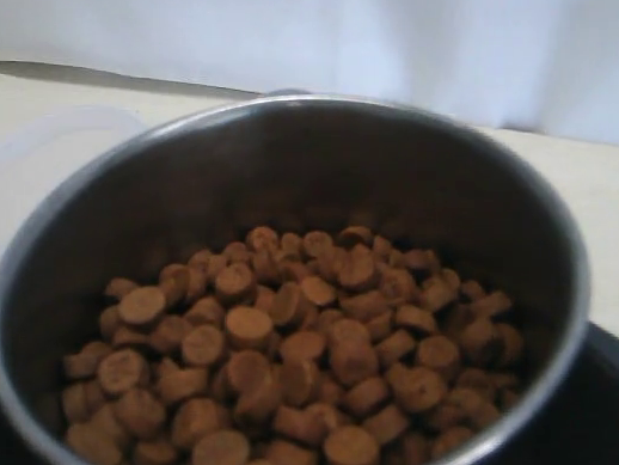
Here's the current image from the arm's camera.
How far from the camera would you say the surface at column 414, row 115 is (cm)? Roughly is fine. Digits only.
11
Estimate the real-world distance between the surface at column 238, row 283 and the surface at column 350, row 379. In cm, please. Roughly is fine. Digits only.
3
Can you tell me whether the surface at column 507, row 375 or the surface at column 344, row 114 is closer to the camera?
surface at column 507, row 375
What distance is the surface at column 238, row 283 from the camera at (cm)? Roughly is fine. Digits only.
10
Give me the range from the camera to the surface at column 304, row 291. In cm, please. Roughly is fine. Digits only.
10
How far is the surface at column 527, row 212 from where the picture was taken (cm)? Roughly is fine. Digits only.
9
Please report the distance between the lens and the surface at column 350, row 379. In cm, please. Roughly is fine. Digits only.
8
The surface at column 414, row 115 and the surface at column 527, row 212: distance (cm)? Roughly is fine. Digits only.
3
